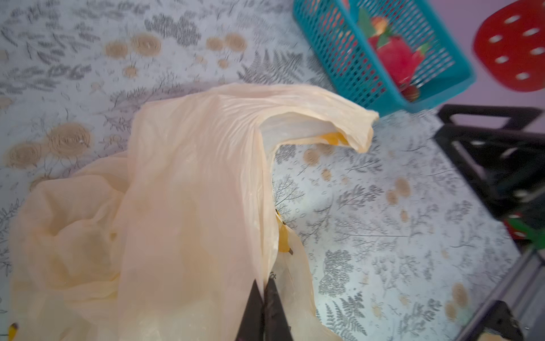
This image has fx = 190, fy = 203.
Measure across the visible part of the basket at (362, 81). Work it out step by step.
Actual size ~ 24.8 cm
Edges: (328, 74), (434, 13)
Apparent size = sqrt((434 - 328)**2 + (74 - 13)**2) = 122 px
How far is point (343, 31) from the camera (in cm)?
32.1
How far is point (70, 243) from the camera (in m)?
0.186
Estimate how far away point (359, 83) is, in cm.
33.0
